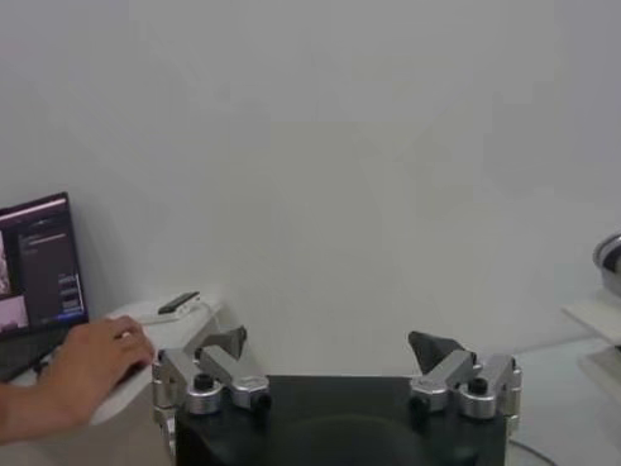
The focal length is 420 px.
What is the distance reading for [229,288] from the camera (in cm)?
73.8

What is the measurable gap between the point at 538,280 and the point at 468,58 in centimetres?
36.0

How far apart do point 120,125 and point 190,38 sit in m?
0.193

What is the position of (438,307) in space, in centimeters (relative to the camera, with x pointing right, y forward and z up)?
(21.1, 68.6, -12.2)

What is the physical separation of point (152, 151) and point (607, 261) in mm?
675

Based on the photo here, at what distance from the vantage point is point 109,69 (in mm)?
715

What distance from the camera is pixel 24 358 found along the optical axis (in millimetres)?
609

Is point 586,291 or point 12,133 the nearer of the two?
point 586,291

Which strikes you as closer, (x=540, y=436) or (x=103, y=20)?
(x=540, y=436)

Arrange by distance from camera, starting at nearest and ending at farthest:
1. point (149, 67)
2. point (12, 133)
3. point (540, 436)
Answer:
point (540, 436)
point (149, 67)
point (12, 133)

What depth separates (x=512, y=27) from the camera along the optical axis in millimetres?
604

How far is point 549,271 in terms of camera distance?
0.651m

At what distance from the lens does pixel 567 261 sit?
2.115 ft

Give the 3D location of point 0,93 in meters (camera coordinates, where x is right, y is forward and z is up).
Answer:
(-0.566, 0.757, 0.255)

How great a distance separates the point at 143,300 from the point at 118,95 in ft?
1.198

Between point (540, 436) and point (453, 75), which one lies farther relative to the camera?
point (453, 75)

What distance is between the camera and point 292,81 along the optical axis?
2.185 ft

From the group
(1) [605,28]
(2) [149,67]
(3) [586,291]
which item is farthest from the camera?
(2) [149,67]

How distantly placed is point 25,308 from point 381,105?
72.9 centimetres

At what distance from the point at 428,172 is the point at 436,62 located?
0.165 m

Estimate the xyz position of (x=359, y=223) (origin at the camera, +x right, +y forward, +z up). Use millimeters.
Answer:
(81, 684, 15)

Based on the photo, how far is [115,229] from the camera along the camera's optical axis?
75.8cm

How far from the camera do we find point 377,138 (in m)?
0.659
